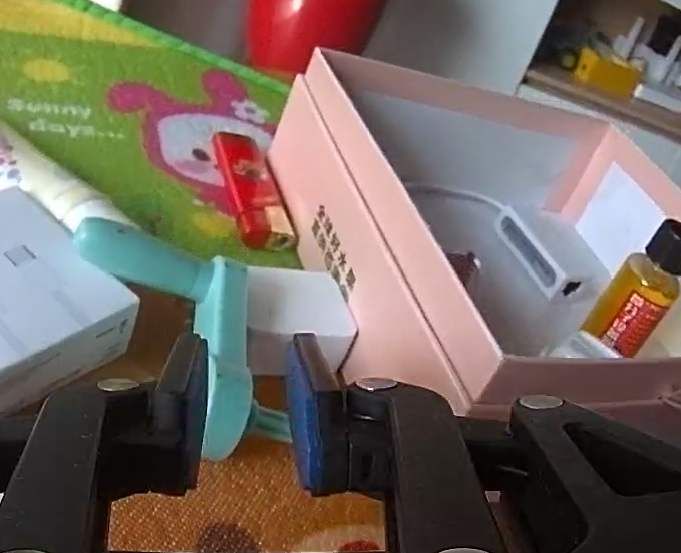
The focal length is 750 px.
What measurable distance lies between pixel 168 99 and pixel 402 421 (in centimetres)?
32.6

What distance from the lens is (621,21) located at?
6.615 feet

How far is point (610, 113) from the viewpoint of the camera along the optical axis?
1.889 meters

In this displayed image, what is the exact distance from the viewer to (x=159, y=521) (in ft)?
0.647

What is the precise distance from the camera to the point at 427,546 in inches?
2.79

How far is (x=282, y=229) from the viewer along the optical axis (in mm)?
318

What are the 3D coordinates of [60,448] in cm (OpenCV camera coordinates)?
(-3.3, 2.1, 8.4)

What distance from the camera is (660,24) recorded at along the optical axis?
6.697 ft

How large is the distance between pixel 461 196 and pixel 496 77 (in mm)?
1465

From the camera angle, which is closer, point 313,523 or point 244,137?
point 313,523

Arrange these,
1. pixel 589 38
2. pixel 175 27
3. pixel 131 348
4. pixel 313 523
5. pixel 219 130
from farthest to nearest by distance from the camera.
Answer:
pixel 589 38, pixel 175 27, pixel 219 130, pixel 131 348, pixel 313 523

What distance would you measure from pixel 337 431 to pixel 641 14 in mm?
2232

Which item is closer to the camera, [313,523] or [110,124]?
[313,523]

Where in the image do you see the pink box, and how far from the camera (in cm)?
(442,311), 22.3 cm

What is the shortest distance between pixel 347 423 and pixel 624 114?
2.001 m

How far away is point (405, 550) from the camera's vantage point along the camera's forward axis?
7.0 cm

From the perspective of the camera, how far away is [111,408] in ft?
0.321

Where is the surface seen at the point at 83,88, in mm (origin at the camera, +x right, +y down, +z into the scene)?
(-133, -96, 366)
